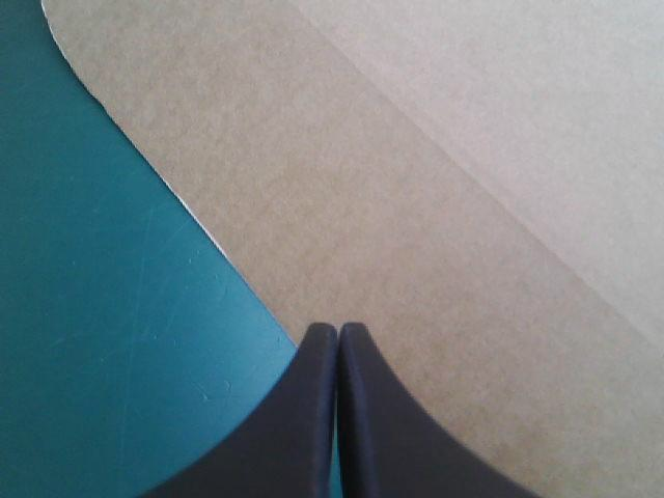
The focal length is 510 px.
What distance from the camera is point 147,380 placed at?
208mm

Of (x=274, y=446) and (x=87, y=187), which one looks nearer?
(x=274, y=446)

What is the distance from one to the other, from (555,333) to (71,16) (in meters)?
0.274

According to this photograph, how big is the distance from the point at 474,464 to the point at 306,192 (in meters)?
0.167

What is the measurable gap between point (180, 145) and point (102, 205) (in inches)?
1.73

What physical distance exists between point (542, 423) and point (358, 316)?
7.8cm

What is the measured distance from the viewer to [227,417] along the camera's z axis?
20.1 cm

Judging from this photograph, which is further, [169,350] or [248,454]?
[169,350]

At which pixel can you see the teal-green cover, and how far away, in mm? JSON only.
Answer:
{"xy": [104, 311], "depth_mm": 218}

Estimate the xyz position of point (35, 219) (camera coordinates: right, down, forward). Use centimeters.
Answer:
(-13.3, -0.3, 23.3)

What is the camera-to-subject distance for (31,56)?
0.858 feet

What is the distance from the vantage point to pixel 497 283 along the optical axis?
20.8 centimetres

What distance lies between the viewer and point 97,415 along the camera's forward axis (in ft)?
0.673

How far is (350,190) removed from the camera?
226mm

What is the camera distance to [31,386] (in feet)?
0.691

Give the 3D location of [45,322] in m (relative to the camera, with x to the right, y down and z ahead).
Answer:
(-0.121, 0.041, 0.218)

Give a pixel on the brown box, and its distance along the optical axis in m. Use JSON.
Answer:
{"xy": [415, 206], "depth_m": 0.220}

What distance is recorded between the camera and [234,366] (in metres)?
0.207

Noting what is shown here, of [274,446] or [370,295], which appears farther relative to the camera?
[370,295]
